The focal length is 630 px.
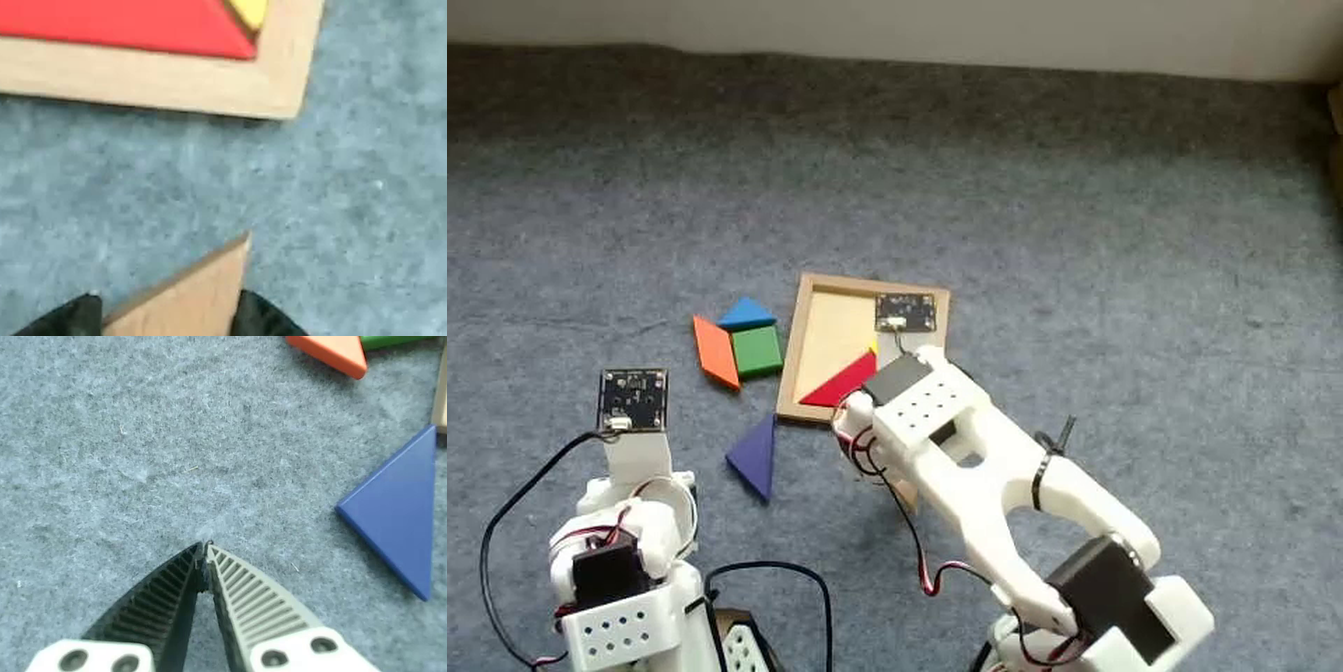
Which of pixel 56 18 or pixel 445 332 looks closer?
pixel 56 18

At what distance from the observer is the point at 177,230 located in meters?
0.129

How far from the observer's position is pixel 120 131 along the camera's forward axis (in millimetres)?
119

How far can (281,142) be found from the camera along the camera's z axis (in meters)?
0.123

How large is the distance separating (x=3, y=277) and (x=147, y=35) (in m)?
0.062

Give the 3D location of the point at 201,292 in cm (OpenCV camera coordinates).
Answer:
(-0.4, 2.4, 11.9)

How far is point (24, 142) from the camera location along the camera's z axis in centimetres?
11.7

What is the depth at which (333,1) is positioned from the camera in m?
0.114

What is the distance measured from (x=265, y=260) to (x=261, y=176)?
0.019 metres

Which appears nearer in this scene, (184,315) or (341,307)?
(184,315)

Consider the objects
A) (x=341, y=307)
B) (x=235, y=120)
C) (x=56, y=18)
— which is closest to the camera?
(x=56, y=18)

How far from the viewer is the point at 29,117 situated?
11.5cm

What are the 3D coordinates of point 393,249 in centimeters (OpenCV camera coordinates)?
(3.5, 1.7, 13.6)

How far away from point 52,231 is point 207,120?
0.129 feet

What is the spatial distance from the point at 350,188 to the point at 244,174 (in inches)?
0.85

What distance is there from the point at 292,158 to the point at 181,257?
0.102 ft

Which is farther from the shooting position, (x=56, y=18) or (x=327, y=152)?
(x=327, y=152)

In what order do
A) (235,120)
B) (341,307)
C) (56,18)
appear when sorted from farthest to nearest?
(341,307), (235,120), (56,18)

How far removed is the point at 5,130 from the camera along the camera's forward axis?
0.380 feet

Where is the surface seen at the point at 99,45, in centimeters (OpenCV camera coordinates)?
(-2.0, -2.0, 10.3)

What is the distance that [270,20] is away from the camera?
10.6cm

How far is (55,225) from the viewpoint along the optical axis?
0.125 metres
